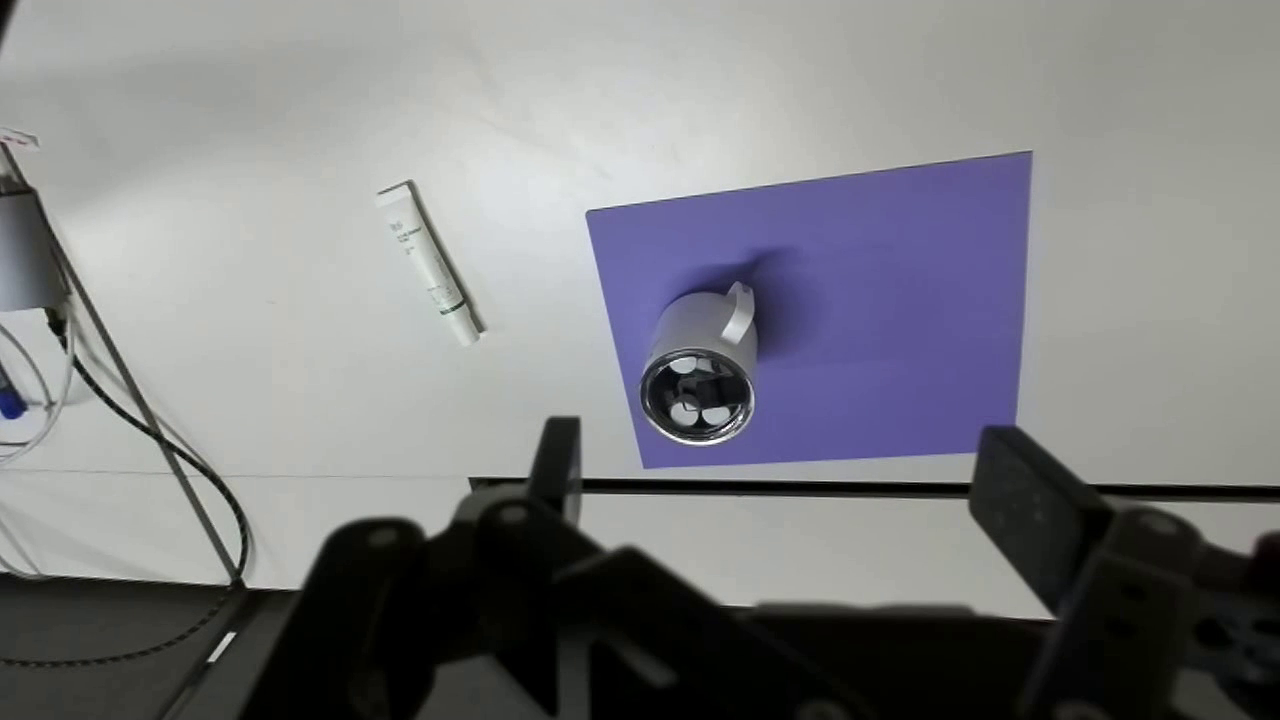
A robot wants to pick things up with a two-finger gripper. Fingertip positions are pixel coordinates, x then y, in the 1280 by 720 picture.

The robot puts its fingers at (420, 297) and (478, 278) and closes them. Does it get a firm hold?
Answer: Yes

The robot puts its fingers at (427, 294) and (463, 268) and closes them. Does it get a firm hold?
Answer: Yes

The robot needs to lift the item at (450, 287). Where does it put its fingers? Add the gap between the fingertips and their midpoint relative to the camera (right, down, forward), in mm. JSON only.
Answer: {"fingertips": [[414, 283], [465, 263]], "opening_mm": 54, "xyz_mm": [-174, -77, 622]}

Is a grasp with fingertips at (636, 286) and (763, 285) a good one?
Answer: No

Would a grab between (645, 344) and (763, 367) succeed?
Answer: Yes

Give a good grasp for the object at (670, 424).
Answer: [[640, 365], [758, 364]]

